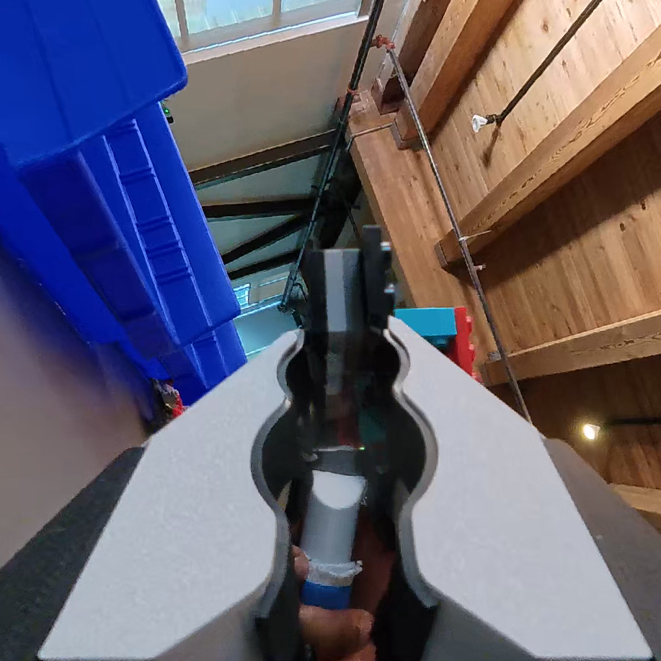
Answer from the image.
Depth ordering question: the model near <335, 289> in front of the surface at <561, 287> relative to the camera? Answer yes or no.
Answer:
Yes
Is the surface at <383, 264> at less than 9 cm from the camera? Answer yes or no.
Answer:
No
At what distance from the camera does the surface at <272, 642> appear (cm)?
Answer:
That's 7.1 cm.
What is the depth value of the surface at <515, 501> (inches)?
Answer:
The camera is 3.2 in from the surface at <515, 501>.
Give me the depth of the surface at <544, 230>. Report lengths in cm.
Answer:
That's 437.0 cm.
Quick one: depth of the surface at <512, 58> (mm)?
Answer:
Depth: 4177 mm.
